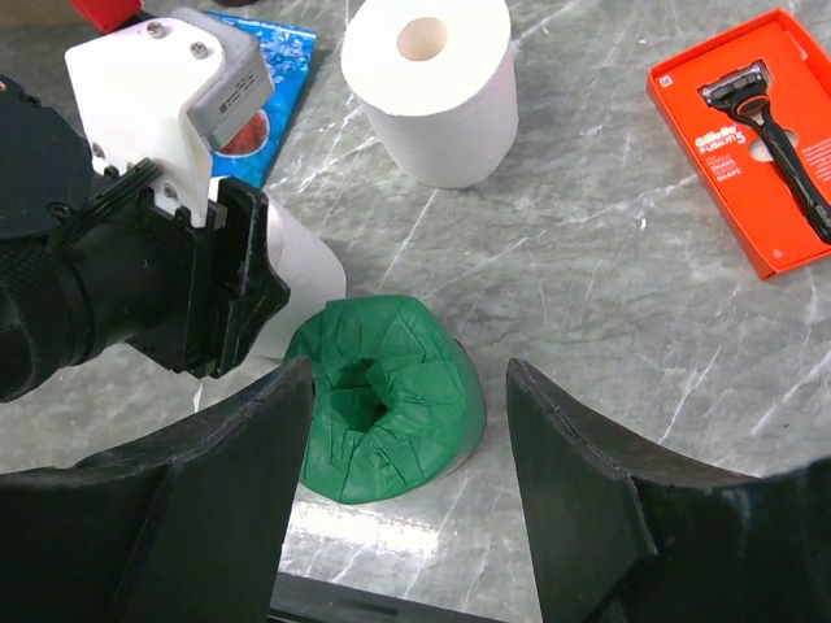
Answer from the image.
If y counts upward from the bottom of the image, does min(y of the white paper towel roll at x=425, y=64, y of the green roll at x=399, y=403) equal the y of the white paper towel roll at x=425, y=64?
no
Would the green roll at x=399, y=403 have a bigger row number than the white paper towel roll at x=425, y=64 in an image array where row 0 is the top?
yes
